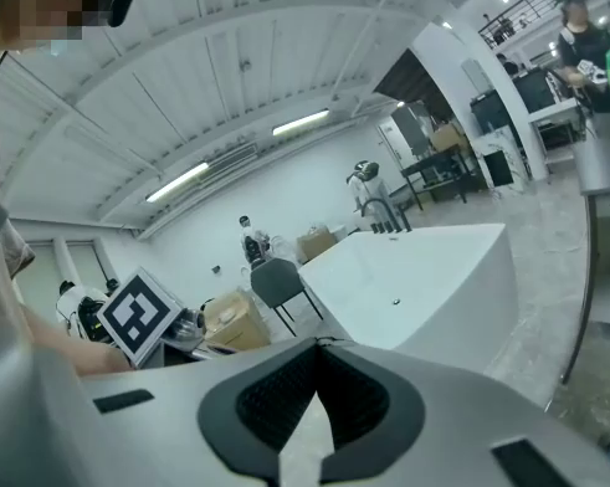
The image puts the point at [200, 101] at a depth of 1.85m.
The camera's distance to the bathtub at [414, 285] comes out to 1.12m.
The point at [336, 261] appears at a camera distance of 1.75m.
Measured from the camera, the point at [265, 145] is 3.90m away.
From the lens, the point at [442, 167] is about 2.64m away.
From where the picture was taken, the point at [309, 194] is about 4.25m away.
The range from the camera to the point at [182, 245] is 3.85m.
